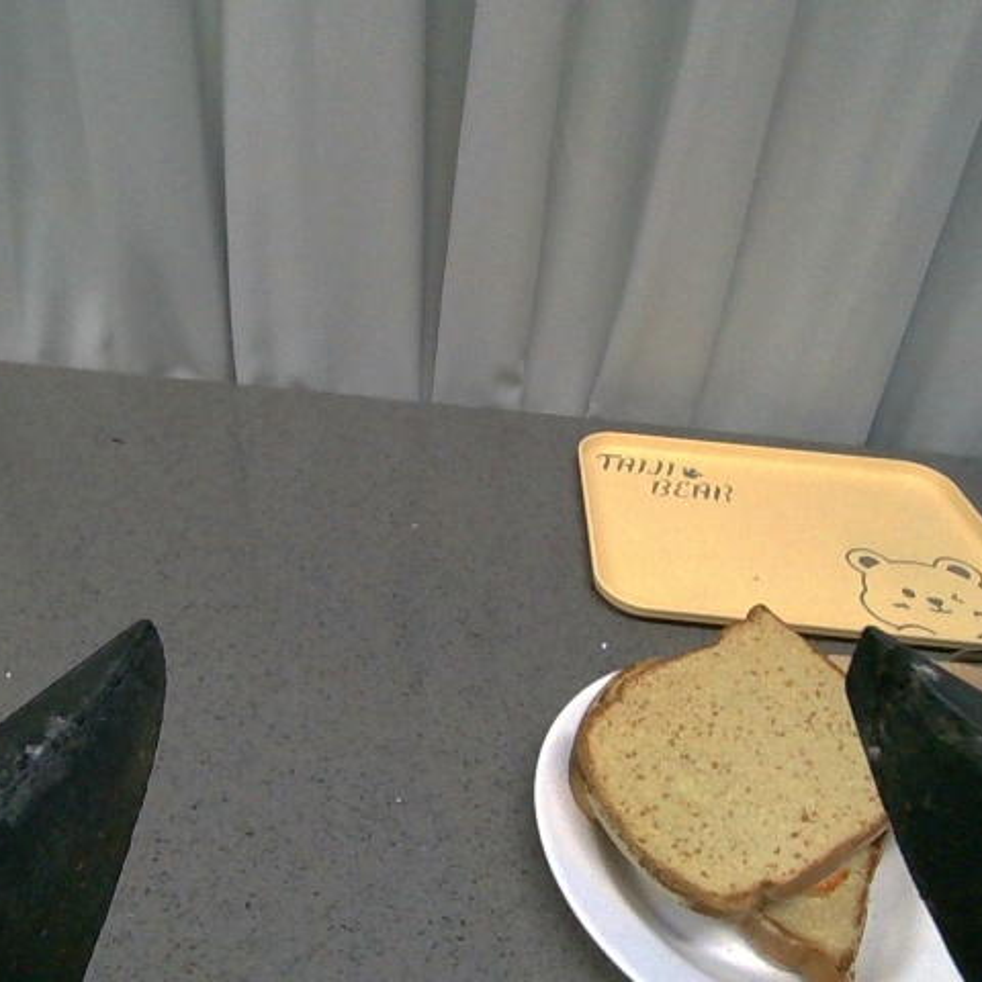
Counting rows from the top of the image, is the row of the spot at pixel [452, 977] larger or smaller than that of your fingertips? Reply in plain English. The row number is larger for the spot at pixel [452, 977].
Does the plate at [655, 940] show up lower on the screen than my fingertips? Yes.
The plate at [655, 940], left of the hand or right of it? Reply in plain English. Relative to the gripper, the plate at [655, 940] is on the right.
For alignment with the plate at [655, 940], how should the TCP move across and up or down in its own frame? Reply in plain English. To line the gripper up with the plate at [655, 940] in its own frame, it should move 0.082 metres right and 0.246 metres down.
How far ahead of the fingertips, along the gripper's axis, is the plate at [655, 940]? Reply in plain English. Depth-wise, along the approach, the plate at [655, 940] lies in front of the fingers by 0.114 metres.
